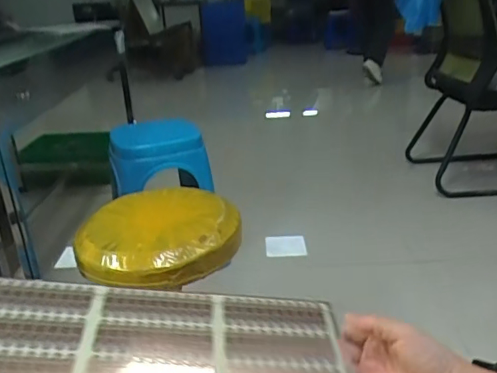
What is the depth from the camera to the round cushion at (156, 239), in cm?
95.6
